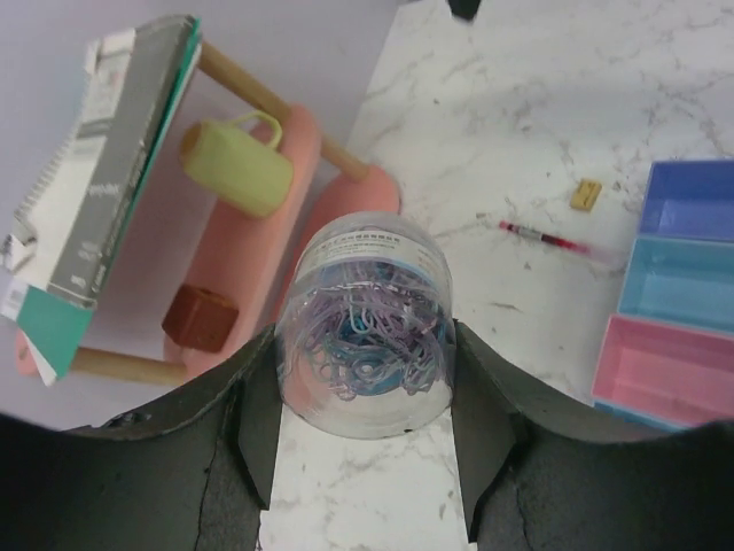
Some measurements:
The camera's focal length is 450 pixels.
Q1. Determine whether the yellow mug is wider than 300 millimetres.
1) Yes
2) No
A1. 2

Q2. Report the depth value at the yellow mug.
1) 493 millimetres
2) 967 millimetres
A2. 1

